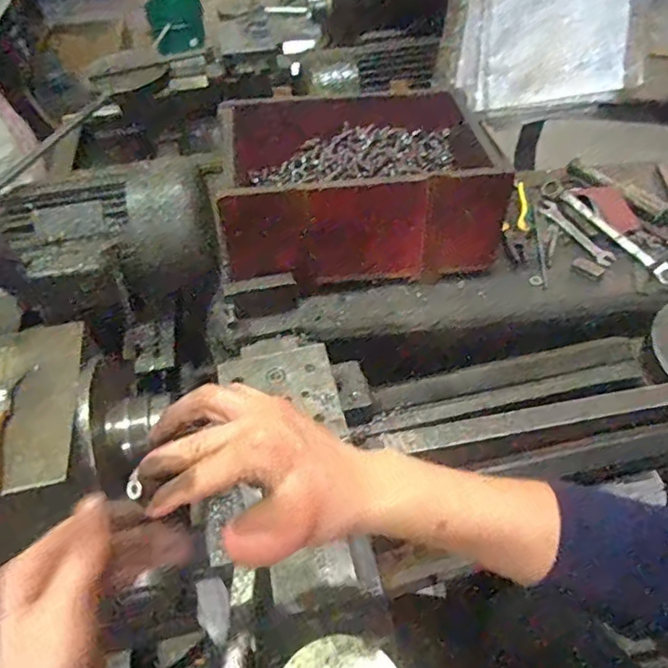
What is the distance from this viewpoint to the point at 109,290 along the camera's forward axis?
696mm

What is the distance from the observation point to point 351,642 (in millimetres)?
428

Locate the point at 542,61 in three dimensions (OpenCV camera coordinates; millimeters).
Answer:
(319, -416, 851)

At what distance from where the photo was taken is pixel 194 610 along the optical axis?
420 millimetres

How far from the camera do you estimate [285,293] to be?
0.742m

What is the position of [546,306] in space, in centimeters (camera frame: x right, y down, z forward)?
(29.0, -3.7, 76.1)

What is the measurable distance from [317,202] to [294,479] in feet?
1.712

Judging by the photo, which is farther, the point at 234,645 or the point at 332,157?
the point at 332,157

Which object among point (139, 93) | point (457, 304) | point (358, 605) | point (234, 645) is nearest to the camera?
point (234, 645)

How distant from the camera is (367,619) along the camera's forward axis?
464 millimetres

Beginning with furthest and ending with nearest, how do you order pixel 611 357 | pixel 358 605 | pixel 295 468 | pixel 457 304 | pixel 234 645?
1. pixel 457 304
2. pixel 611 357
3. pixel 358 605
4. pixel 234 645
5. pixel 295 468

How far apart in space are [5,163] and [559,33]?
6.338 feet

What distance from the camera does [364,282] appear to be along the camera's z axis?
759 mm

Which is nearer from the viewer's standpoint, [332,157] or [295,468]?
[295,468]

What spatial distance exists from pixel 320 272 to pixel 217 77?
753 millimetres

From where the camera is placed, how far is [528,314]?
2.482 feet

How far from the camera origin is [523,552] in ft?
1.069

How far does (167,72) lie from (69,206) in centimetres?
72.2

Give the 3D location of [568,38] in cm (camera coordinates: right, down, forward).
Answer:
(35.2, -44.3, 83.6)

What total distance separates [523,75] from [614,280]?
1.146ft

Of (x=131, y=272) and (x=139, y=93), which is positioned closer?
(x=131, y=272)

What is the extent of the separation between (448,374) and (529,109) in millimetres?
501

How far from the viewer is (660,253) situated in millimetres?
788
